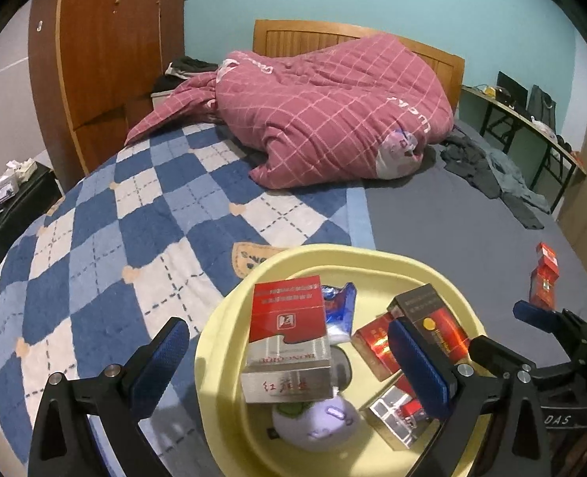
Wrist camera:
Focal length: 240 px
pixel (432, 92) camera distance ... 43.9 cm.
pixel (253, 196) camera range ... 39.9 cm.
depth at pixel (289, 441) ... 14.0 cm.
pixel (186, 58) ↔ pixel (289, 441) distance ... 168.5 cm.
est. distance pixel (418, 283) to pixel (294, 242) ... 16.6 cm.
